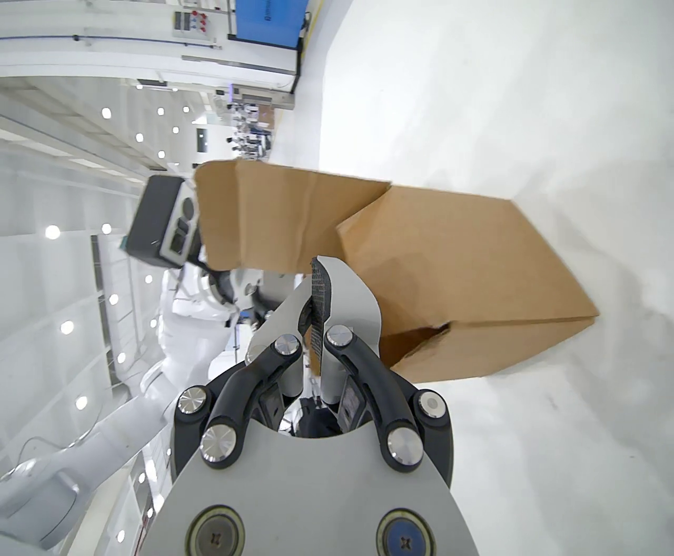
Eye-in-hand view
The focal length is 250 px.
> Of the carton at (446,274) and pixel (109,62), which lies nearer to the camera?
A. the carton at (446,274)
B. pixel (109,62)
A
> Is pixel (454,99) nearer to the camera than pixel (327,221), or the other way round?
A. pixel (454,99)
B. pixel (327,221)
B
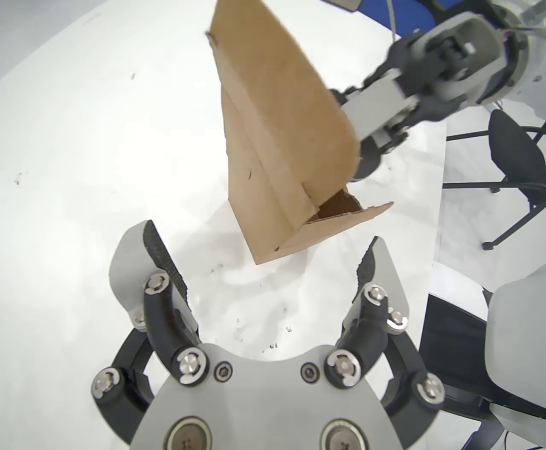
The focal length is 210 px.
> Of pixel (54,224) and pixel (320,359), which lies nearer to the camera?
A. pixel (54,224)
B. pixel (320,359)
B
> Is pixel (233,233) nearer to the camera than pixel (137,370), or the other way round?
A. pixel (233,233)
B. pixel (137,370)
B
